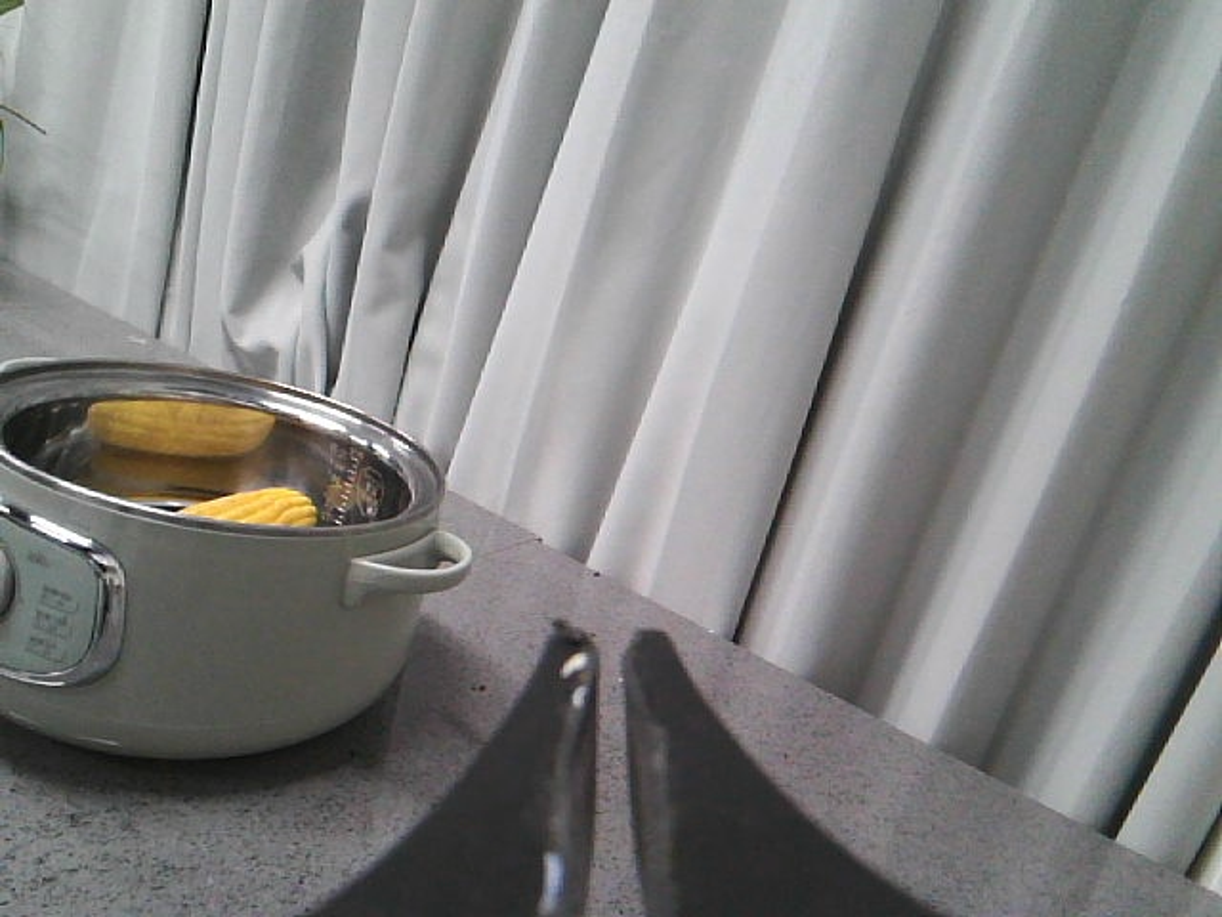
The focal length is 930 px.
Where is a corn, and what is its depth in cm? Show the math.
Position in the image: (260, 507)
Endpoints: (186, 507), (316, 507)
Apparent span = 316 − 186 = 130 px
Real span ≈ 8.1 cm
Depth = focal length × real span / apparent span = 930 × 8.1 / 130 = 57.9 cm
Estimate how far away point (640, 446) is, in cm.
82.8
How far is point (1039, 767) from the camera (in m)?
0.720
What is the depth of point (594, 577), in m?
0.828
